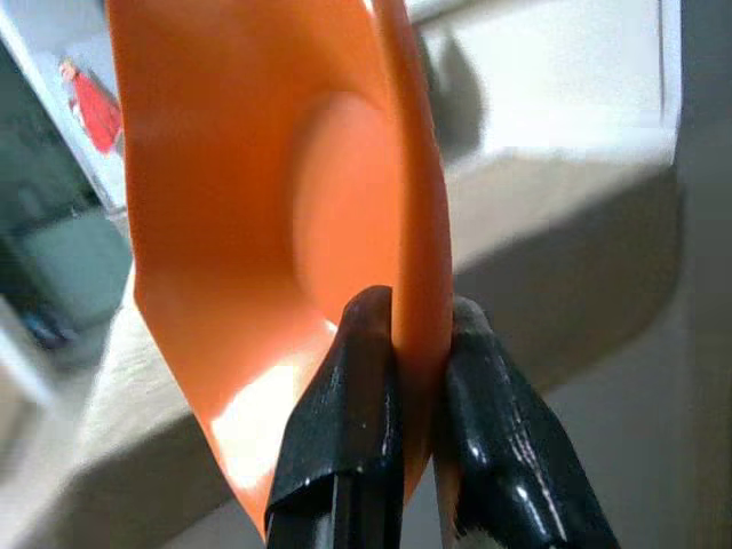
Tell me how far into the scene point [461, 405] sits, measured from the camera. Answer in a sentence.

I'd estimate 2.5 in.

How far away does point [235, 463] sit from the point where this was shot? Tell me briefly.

Roughly 6.8 in from the viewpoint.

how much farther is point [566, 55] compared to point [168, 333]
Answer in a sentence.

Depth difference is 11.9 in.

